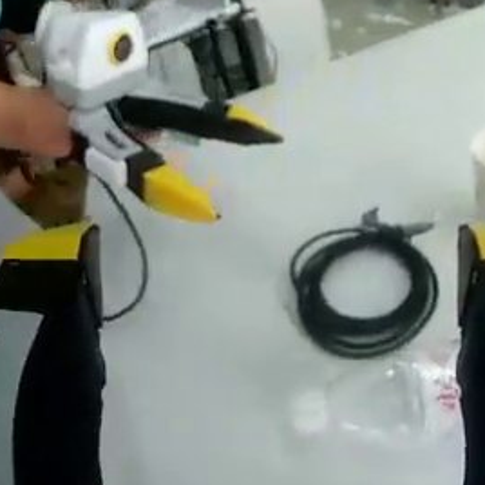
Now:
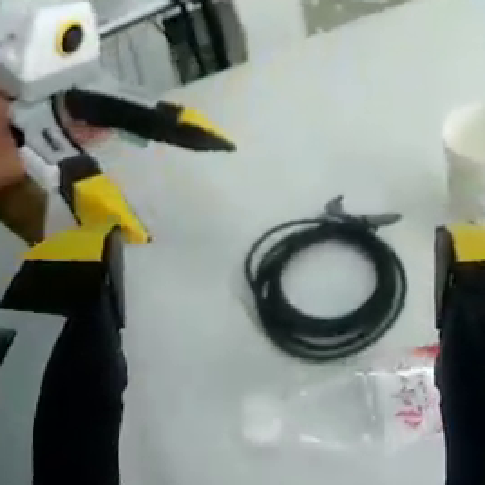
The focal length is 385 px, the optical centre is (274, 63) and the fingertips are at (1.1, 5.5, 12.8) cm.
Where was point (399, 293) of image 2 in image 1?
[431, 297]
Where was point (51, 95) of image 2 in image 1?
[106, 102]
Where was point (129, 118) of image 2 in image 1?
[181, 119]
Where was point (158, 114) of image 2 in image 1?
[208, 114]
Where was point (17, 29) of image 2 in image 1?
[68, 43]
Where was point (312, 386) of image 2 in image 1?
[352, 380]
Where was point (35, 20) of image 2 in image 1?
[86, 33]
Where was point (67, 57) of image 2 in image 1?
[119, 65]
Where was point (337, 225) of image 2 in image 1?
[373, 234]
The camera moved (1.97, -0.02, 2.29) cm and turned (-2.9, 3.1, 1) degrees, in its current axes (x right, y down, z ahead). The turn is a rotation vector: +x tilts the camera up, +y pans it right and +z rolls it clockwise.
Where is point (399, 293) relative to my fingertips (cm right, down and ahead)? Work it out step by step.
Match in image 1: (431, 297)
Lens distortion: too large to triangulate
Estimated depth ≈ 20.6 cm
Right of the camera ≈ 8.0 cm
Down from the camera ≈ 14.8 cm
From the fingertips = (right, down, depth) - fingertips = (8.0, 14.8, 20.6) - (1.1, 5.5, 12.8) = (6.9, 9.3, 7.8) cm
If I closed now, would that point be between the fingertips? no
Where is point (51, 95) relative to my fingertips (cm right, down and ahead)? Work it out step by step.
Match in image 1: (106, 102)
Lens distortion: too large to triangulate
Estimated depth ≈ 23.6 cm
Right of the camera ≈ -15.5 cm
Down from the camera ≈ 2.2 cm
From the fingertips = (right, down, depth) - fingertips = (-15.5, 2.2, 23.6) - (1.1, 5.5, 12.8) = (-16.6, -3.3, 10.8) cm
If I closed now, would that point be between the fingertips? no
